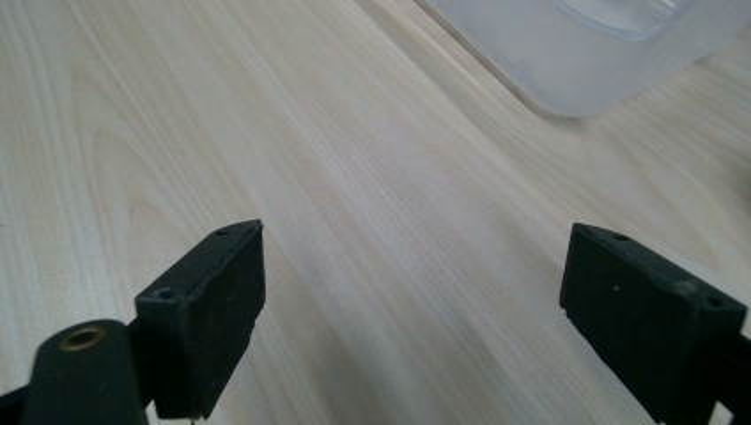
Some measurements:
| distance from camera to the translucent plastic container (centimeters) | 15.0 |
